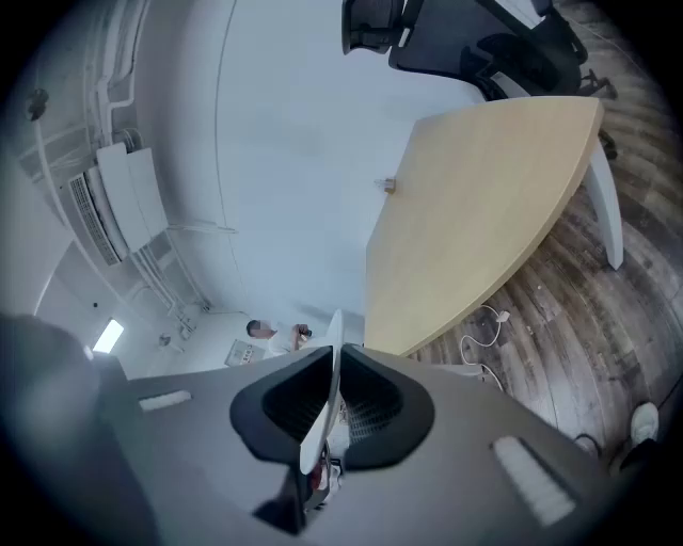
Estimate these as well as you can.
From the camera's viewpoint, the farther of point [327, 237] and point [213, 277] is point [213, 277].
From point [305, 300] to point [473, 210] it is 2.0 meters.
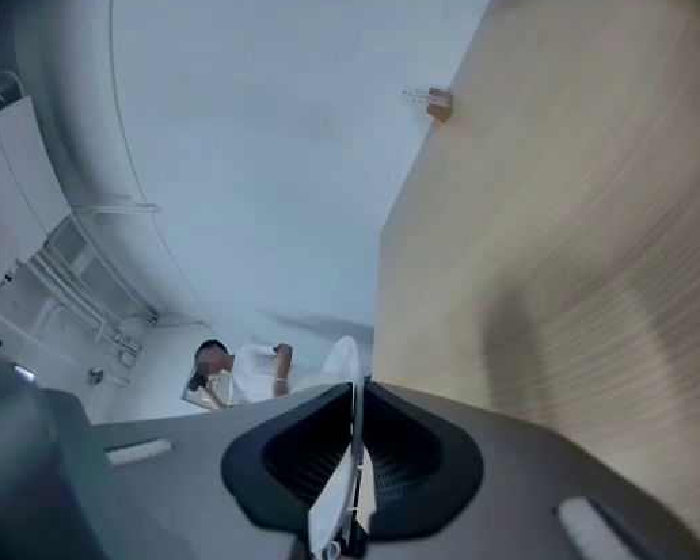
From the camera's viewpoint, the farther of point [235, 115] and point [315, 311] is point [315, 311].
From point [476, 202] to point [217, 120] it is 0.9 meters.
